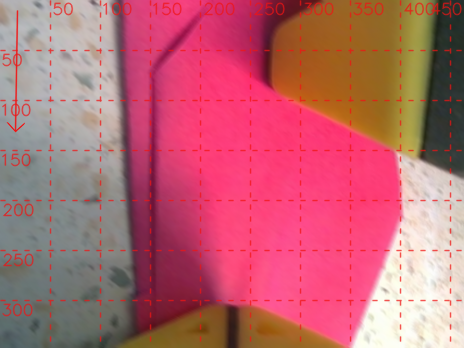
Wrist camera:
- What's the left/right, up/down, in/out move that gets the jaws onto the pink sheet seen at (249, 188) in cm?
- right 0.3 centimeters, up 2.7 centimeters and forward 1.7 centimeters
